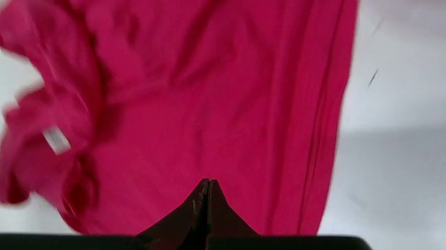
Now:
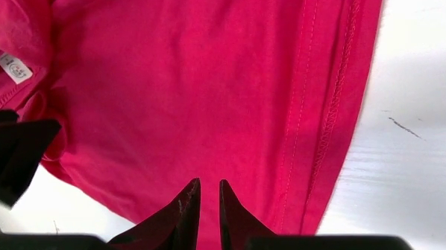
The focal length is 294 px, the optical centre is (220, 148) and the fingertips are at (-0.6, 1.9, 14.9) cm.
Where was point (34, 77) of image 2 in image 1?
[75, 148]
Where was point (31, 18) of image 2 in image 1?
[89, 110]
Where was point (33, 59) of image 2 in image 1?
[82, 137]
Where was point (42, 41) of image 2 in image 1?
[91, 124]
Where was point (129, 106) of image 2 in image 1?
[155, 176]
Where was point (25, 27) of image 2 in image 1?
[84, 116]
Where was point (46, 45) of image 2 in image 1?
[93, 127]
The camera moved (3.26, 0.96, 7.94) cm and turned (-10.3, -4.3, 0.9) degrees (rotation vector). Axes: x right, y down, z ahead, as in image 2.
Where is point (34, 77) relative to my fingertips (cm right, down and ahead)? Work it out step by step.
In image 1: (75, 148)
Lens distortion: small
Without the rotation = (75, 148) rotated by (10.3, 4.3, -0.9) degrees = (99, 98)
Disparity in x = 99 − 34 = 65 px
Pixels from centre = 99 − 220 = -121 px
Depth = (focal length × move right − pixels from centre × move ahead) ÷ disparity = (294 × 3.26 − (-121) × 7.94) ÷ 65 = (958.44 − (-960.74)) ÷ 65 = 1919.18 ÷ 65 = 29.5 cm
Right of the camera ≈ -19.0 cm
Down from the camera ≈ -7.3 cm
From the fingertips = (right, down, depth) − fingertips = (-19.0, -7.3, 29.5) − (-0.6, 1.9, 14.9) = (-18.4, -9.2, 14.6) cm
Would closing now pinch that exact spot? no
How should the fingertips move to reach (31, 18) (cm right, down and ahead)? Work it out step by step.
In image 1: (89, 110)
Lens distortion: small
Without the rotation = (89, 110) rotated by (10.3, 4.3, -0.9) degrees = (109, 58)
Disparity in x = 109 − 31 = 78 px
Pixels from centre = 109 − 220 = -111 px
Depth = (focal length × move right − pixels from centre × move ahead) ÷ disparity = (294 × 3.26 − (-111) × 7.94) ÷ 78 = (958.44 − (-881.34)) ÷ 78 = 1839.78 ÷ 78 = 23.6 cm
Right of the camera ≈ -15.4 cm
Down from the camera ≈ -10.6 cm
From the fingertips = (right, down, depth) − fingertips = (-15.4, -10.6, 23.6) − (-0.6, 1.9, 14.9) = (-14.8, -12.5, 8.7) cm
Would closing now pinch that exact spot? no
